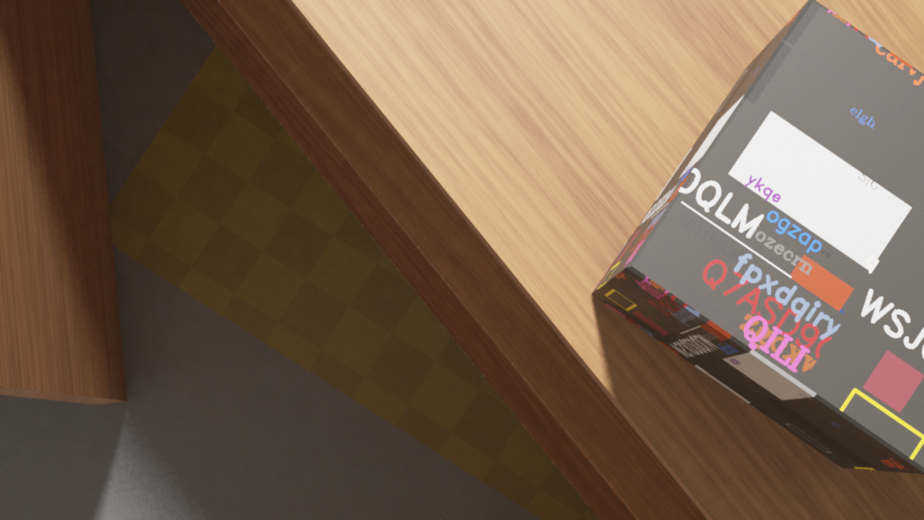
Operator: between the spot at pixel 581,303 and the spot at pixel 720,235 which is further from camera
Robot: the spot at pixel 581,303
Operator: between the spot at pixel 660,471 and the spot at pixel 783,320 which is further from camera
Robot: the spot at pixel 660,471
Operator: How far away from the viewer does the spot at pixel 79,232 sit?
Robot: 76.2 cm
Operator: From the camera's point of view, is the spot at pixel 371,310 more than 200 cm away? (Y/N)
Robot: N
